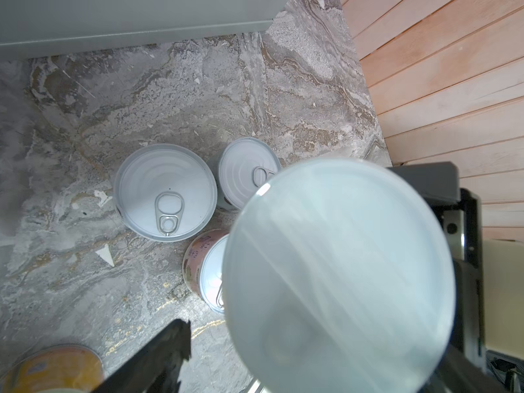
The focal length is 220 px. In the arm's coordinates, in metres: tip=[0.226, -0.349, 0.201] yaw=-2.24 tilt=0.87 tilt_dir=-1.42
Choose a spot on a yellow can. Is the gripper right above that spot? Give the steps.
Yellow can: at (63, 369)
Going straight down, the gripper lands at: (194, 278)
Gap right in the picture ≈ -0.081 m
Gap up in the picture ≈ -0.050 m
Picture right, in the arm's axes = (cos(yaw), sin(yaw)) = (cos(-2.24), sin(-2.24)) = (-0.620, -0.784)
Picture up, in the arm's axes = (-sin(yaw), cos(yaw)) = (0.784, -0.620)
Move = gap right · picture right + gap up · picture up = -0.081 · (-0.620, -0.784) + (-0.050) · (0.784, -0.620) = (0.011, 0.095) m
New position = tip + move = (0.226, -0.349) + (0.011, 0.095) = (0.237, -0.254) m
Length of the move = √(0.011² + 0.095²) = 0.096 m
Lined up (within 0.02 m)? 0.096 ≥ 0.02, so no
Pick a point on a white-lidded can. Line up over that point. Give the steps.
White-lidded can: at (166, 190)
Going straight down, the gripper lands at: (194, 278)
Gap right in the picture ≈ -0.029 m
Gap up in the picture ≈ 0.071 m
Picture right, in the arm's axes = (cos(yaw), sin(yaw)) = (cos(-2.24), sin(-2.24)) = (-0.620, -0.784)
Picture up, in the arm's axes = (-sin(yaw), cos(yaw)) = (0.784, -0.620)
Move = gap right · picture right + gap up · picture up = -0.029 · (-0.620, -0.784) + 0.071 · (0.784, -0.620) = (0.074, -0.021) m
New position = tip + move = (0.226, -0.349) + (0.074, -0.021) = (0.300, -0.370) m
Length of the move = √(0.074² + (-0.021)²) = 0.077 m
Lined up to begin with (within 0.02 m)? 0.077 ≥ 0.02, so no
